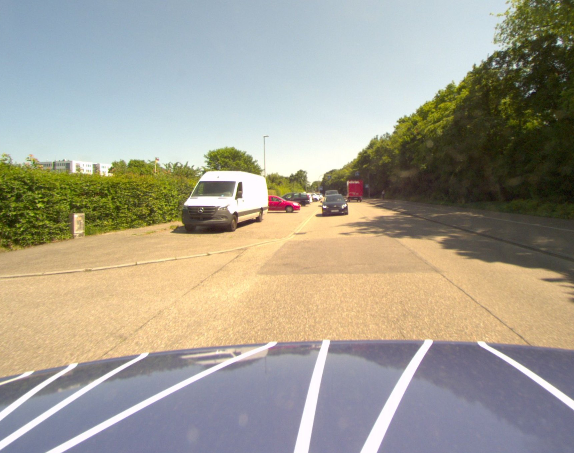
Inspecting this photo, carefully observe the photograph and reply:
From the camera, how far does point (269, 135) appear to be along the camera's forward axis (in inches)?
1370

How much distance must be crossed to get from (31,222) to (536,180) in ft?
67.8

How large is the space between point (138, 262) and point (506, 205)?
1623 cm

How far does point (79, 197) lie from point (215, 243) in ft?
17.5

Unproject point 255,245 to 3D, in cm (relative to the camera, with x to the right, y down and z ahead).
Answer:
(-90, 55, 989)

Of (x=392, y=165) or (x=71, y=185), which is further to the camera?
(x=392, y=165)

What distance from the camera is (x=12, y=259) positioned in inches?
343

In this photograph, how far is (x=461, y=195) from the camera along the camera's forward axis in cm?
2155

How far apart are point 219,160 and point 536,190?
147 feet

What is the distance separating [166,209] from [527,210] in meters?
16.8

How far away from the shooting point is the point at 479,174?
1980cm

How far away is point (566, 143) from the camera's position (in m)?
10.4

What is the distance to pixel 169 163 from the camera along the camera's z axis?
4200 cm

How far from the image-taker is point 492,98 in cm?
1874

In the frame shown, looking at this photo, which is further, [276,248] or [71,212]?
[71,212]

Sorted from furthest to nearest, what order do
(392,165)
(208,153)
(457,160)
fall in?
1. (208,153)
2. (392,165)
3. (457,160)

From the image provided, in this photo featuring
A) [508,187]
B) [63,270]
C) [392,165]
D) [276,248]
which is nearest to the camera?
[63,270]

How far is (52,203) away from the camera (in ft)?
33.4

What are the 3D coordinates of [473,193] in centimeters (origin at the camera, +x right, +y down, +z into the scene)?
(1387, -241, 2066)

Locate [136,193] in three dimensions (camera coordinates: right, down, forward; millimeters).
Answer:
(-6324, -1505, 13986)

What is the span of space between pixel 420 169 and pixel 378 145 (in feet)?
88.3

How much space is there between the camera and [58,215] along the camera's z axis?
1070cm

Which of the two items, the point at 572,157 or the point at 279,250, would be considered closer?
the point at 279,250
